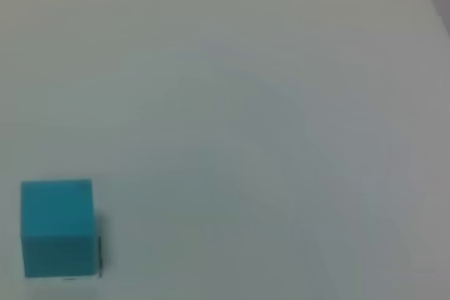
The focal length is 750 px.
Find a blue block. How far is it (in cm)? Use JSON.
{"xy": [59, 223], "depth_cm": 40.4}
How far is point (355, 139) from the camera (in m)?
0.512
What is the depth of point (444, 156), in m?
0.501
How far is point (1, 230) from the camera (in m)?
0.451
